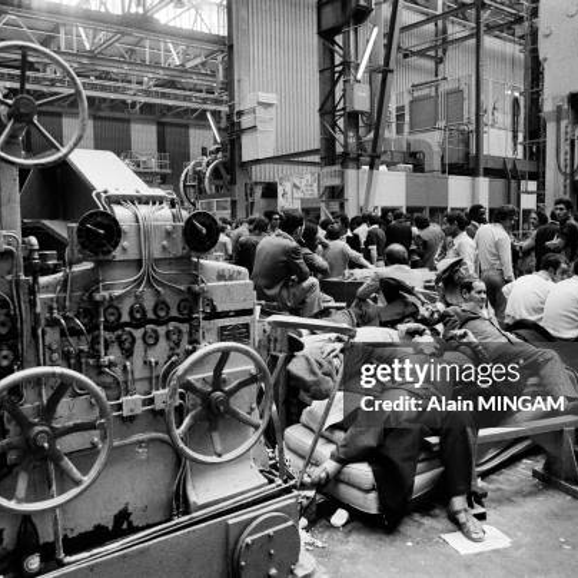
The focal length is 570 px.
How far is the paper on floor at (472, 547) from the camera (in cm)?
285.4
